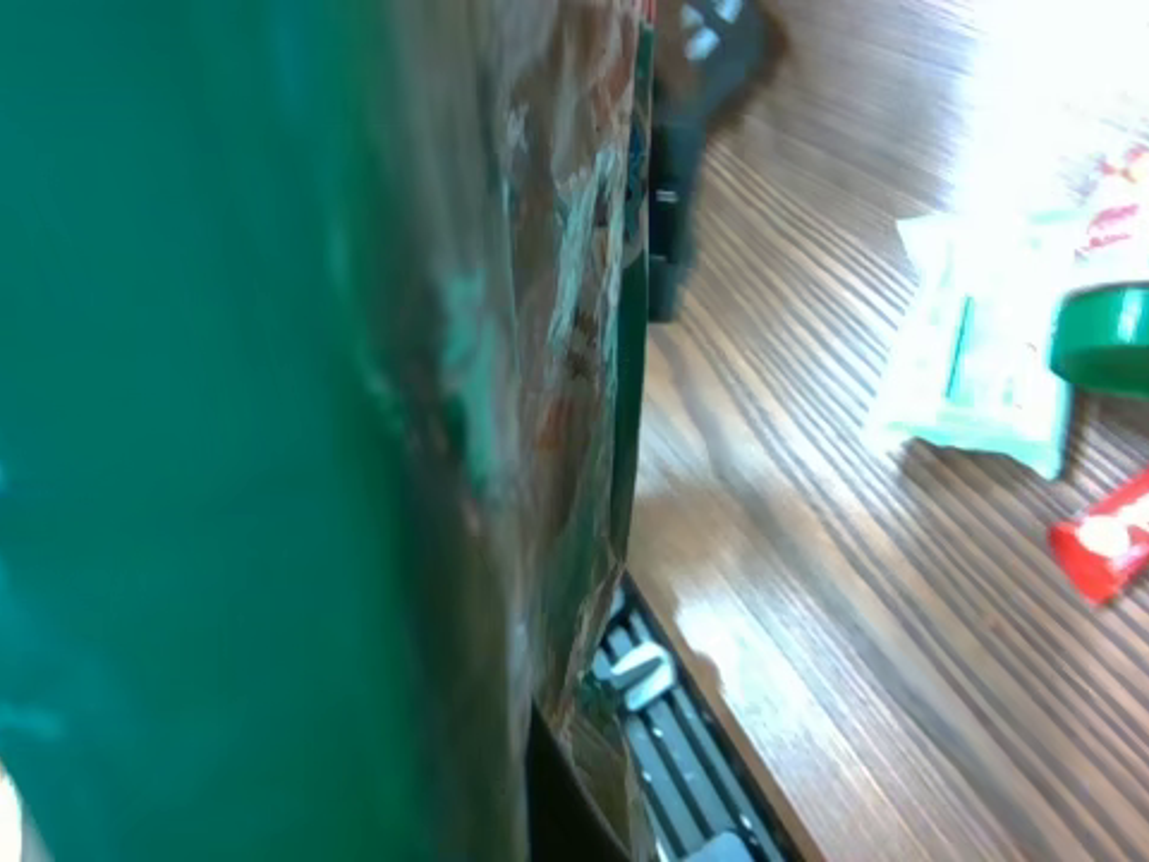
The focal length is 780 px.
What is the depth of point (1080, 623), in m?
0.319
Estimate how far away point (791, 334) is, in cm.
46.0
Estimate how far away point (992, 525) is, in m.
0.353
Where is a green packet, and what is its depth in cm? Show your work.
Location: (973, 396)
Edges: (964, 449), (997, 219)
Size in the image = sqrt((997 - 964)**2 + (449 - 219)**2) = 232 px
Actual size ~ 10.8 cm
Depth = focal length * actual size / size in the image = 780 * 10.8 / 232 = 36.3 cm
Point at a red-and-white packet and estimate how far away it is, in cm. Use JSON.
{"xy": [1116, 537], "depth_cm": 30.9}
